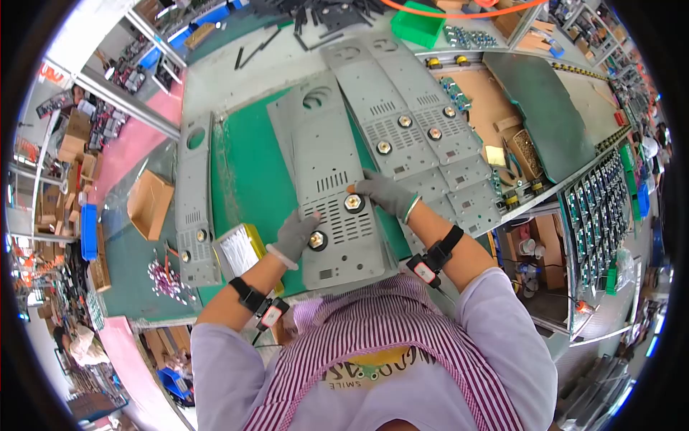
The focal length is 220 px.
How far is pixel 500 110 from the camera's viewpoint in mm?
619

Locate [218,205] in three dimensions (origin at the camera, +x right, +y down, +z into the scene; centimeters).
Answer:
(-37.3, -2.2, 58.8)

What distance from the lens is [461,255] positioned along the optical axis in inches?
11.65

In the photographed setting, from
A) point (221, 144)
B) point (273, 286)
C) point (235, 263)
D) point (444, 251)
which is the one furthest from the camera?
point (221, 144)

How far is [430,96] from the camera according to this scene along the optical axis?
1.732 ft

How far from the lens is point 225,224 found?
57.9 cm

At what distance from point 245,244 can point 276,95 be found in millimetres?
464

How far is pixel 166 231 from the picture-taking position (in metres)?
0.58

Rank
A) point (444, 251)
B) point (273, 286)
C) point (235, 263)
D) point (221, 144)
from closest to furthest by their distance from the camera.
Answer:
point (444, 251)
point (273, 286)
point (235, 263)
point (221, 144)

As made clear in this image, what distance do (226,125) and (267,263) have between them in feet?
1.74

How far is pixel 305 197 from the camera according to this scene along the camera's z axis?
1.465ft

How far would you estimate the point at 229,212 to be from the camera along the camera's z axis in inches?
22.81

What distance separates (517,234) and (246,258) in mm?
1509

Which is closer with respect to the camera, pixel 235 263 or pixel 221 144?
pixel 235 263

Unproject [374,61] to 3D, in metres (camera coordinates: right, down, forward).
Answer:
(0.099, -0.467, 0.562)

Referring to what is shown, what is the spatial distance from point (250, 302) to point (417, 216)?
1.007 feet

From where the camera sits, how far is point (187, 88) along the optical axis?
67.1 cm

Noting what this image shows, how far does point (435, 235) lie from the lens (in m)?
0.33

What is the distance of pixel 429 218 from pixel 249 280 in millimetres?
313

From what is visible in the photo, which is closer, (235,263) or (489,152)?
(235,263)

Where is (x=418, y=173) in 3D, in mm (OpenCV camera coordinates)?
(179, -92, 495)

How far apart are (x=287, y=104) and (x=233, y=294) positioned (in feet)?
1.73

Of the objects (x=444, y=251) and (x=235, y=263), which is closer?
(x=444, y=251)
